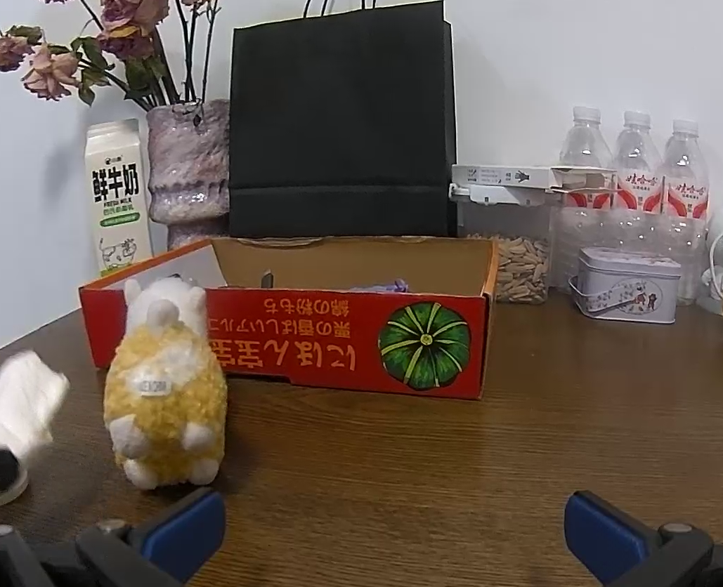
Query: Tell me the distance from the viewpoint to pixel [591, 43].
Result: 54.3 centimetres
Query: Let me know the depth of pixel [457, 413].
Result: 31.3 centimetres
Query: What is the depth value of pixel [190, 308]?
Result: 27.1 centimetres
Query: Check whether the distance from the camera to pixel [93, 555] exceeds 10 centimetres. Answer yes or no.
Result: no
Query: At what distance from the camera does pixel [601, 76] appear?
Result: 55.1 centimetres
